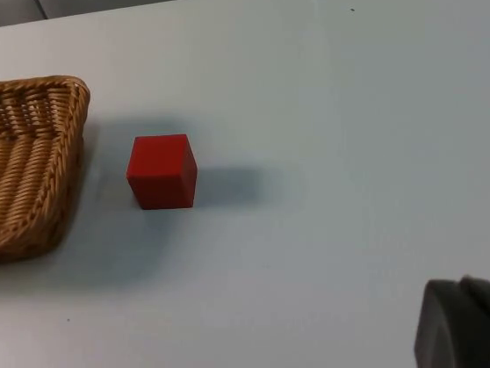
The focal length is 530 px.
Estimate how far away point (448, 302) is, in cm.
10.5
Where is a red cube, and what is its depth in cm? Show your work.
Location: (162, 174)
Edge pixels: (160, 136), (163, 207)
Apparent size = √((163 − 160)² + (207 − 136)²) = 71 px
Real size ≈ 6.6 cm
Depth = focal length × real size / apparent size = 530 × 6.6 / 71 = 49.3 cm
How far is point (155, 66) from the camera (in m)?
0.65
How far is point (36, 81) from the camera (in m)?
0.56
